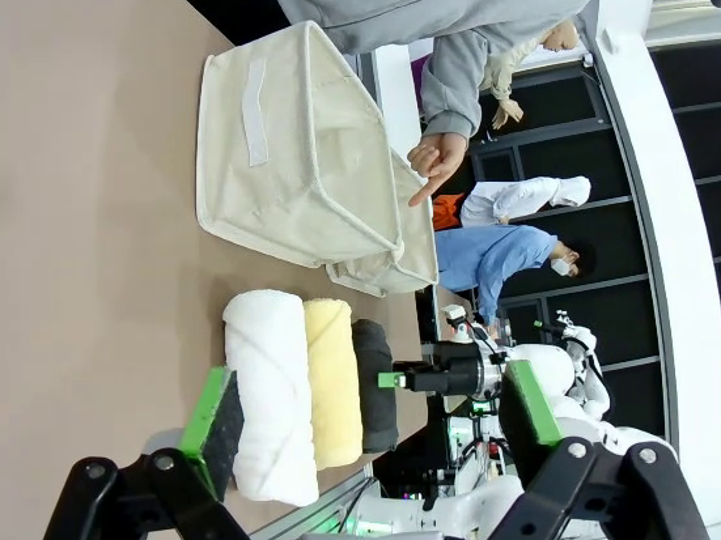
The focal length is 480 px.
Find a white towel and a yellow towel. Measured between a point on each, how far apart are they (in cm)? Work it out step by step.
White towel: pixel (264, 320), depth ≈ 44.1 cm
Yellow towel: pixel (334, 381), depth ≈ 56.3 cm
Difference across the image ≈ 11.0 cm
Depth difference = 56.3 - 44.1 = 12.2 cm
Straight-line distance = sqrt(difference across the image^2 + depth difference^2) = sqrt(11.0^2 + 12.2^2) = 16.4 cm
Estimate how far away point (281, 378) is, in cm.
43.0
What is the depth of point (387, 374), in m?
0.683
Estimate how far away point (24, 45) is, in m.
0.269
